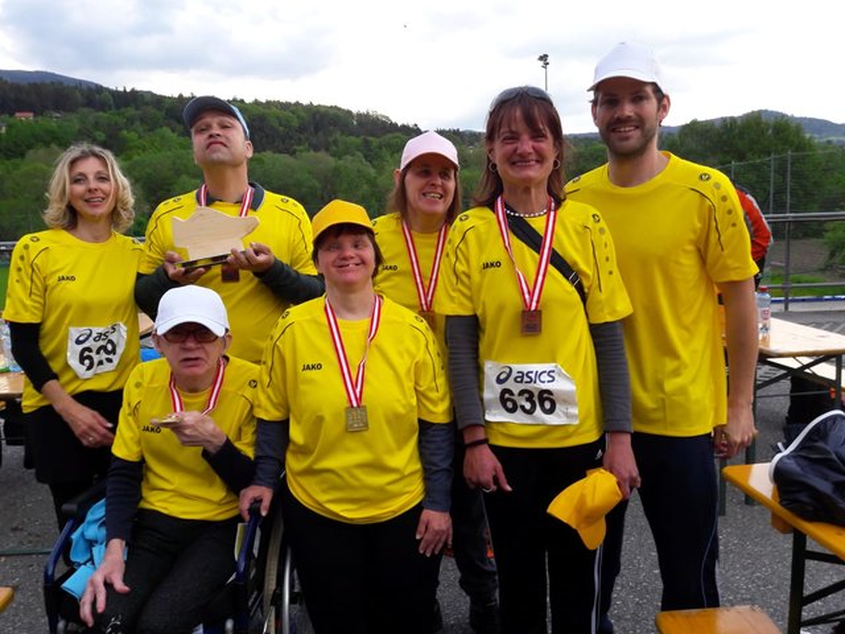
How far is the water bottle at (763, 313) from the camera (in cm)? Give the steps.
Endpoints: (762, 288), (765, 344)
True size ≈ 35.0 cm
Size in the image = √((765 − 762)² + (344 − 288)²) = 56 px
Focal length ≈ 690 px
Depth = focal length × true size / size in the image = 690 × 35.0 / 56 = 431.2 cm
